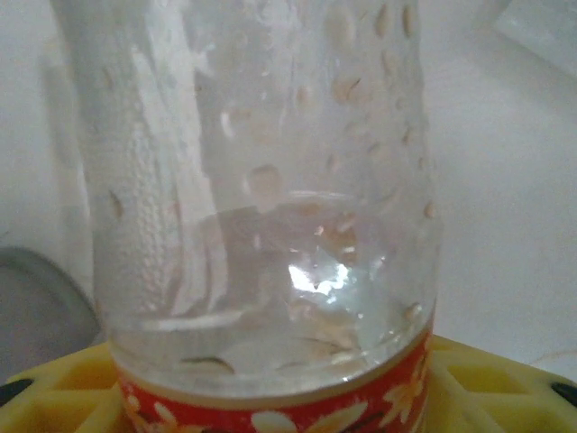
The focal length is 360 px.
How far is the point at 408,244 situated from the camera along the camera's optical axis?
19.5 centimetres

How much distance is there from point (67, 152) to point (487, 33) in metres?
0.292

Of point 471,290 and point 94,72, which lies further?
point 94,72

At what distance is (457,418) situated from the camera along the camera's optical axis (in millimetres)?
58

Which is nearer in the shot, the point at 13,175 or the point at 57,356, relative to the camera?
the point at 57,356

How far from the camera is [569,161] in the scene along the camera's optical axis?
0.535 feet

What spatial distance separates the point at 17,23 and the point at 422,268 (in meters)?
0.340

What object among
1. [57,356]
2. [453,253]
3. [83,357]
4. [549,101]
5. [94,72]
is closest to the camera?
[83,357]

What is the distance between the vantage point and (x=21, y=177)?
11.88 inches

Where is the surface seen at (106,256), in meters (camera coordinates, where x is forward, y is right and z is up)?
(0.267, -0.136, -0.030)

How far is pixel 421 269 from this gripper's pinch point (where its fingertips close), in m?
0.125

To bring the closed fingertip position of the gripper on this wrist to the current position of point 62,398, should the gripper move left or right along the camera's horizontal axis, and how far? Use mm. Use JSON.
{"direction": "left", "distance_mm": 39}

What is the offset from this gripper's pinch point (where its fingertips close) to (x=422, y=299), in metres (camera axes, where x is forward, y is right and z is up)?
(0.103, 0.074, -0.012)

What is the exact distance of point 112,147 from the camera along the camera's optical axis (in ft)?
0.791

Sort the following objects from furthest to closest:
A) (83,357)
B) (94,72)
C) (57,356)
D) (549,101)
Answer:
(57,356) > (94,72) > (549,101) > (83,357)

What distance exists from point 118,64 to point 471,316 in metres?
0.262

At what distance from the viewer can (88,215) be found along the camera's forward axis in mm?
281

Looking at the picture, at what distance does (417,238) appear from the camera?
19.3 centimetres

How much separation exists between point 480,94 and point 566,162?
0.050 m

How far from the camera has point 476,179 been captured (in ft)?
0.585

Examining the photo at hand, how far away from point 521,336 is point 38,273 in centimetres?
35.0

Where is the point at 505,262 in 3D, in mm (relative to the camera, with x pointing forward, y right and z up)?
(181, 113, -24)

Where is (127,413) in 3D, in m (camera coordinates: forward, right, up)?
(0.059, -0.027, -0.033)

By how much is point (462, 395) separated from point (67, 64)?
1.021 ft

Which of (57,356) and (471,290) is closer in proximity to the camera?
(471,290)

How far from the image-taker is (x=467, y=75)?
0.171 metres

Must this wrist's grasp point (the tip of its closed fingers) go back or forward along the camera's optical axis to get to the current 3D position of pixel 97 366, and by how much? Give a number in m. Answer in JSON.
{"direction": "back", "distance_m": 0.022}
